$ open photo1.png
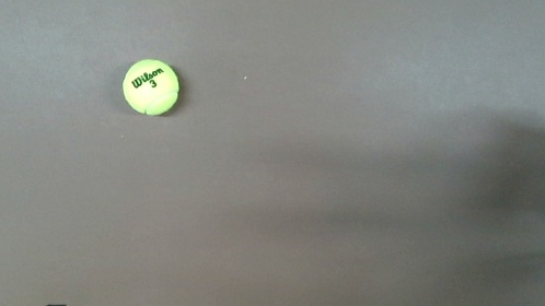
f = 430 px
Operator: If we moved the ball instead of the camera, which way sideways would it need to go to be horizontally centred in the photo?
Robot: right
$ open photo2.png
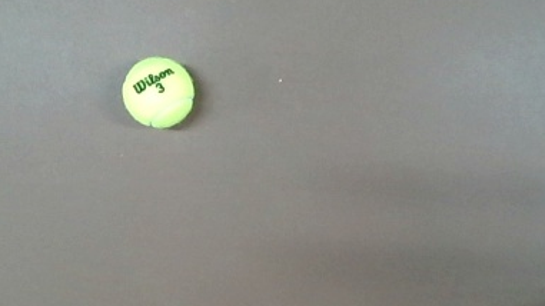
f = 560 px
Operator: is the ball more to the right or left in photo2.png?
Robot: left
